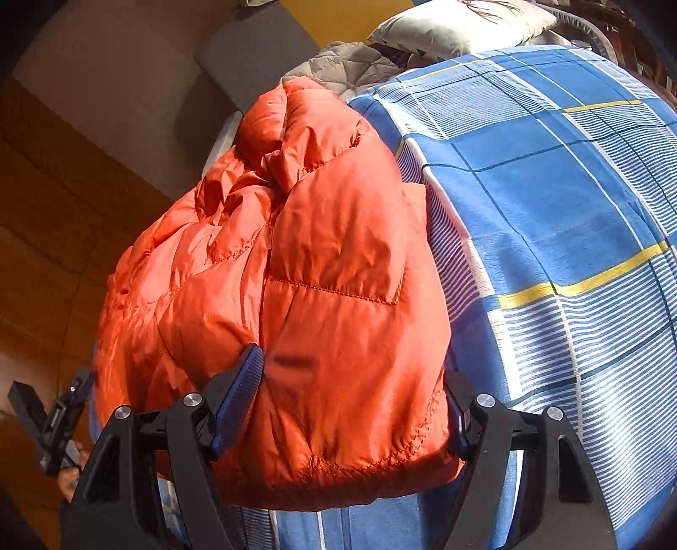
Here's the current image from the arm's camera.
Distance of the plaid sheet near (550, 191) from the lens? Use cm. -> 12.6cm
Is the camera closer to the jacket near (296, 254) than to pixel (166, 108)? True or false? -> true
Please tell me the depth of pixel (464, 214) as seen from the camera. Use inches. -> 5.7in
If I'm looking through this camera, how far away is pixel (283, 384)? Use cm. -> 9.4cm
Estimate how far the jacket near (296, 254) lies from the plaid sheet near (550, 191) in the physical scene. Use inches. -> 6.7in
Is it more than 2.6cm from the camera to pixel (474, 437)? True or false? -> true
